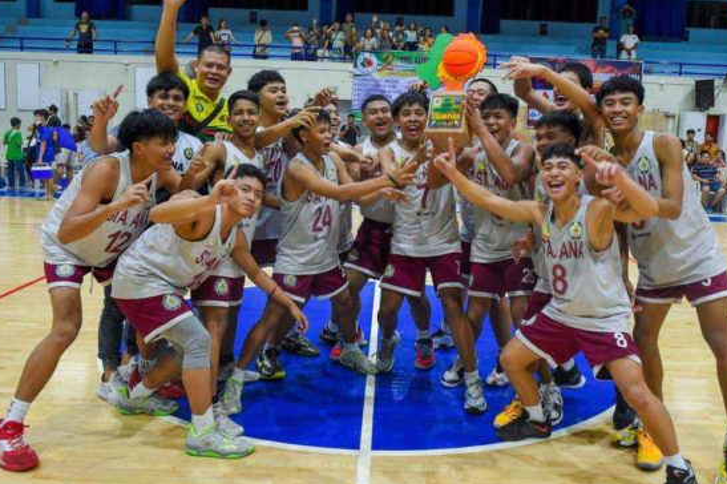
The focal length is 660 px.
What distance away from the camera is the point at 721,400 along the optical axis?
177 inches

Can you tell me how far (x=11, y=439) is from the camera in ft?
11.6

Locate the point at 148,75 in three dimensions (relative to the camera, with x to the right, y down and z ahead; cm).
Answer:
(-628, -489, 1964)

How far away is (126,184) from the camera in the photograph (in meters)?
3.68

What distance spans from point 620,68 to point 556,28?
18.6 ft

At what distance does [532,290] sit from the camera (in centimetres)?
432

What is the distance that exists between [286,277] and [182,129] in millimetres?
1230

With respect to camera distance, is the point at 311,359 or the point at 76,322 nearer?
the point at 76,322

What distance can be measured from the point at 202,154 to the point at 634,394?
9.42ft

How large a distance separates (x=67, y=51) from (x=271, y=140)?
1896 centimetres

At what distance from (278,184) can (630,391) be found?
8.95ft

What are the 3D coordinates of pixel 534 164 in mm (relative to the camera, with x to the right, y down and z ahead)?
(1114, -505, 4245)

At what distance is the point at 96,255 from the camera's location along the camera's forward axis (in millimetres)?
3882

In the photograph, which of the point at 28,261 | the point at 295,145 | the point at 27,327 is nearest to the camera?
the point at 295,145

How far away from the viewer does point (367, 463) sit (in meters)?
3.56

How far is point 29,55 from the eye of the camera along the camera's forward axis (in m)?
19.9

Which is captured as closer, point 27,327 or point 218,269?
point 218,269

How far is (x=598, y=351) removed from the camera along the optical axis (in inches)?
130

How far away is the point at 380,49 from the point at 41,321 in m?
14.4

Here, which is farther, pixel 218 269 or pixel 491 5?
pixel 491 5

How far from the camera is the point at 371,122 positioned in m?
4.92

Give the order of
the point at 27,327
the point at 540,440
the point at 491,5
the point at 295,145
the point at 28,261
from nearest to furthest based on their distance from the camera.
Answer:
the point at 540,440 → the point at 295,145 → the point at 27,327 → the point at 28,261 → the point at 491,5

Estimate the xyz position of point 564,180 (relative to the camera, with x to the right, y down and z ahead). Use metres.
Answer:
(1.00, -0.31, 3.27)
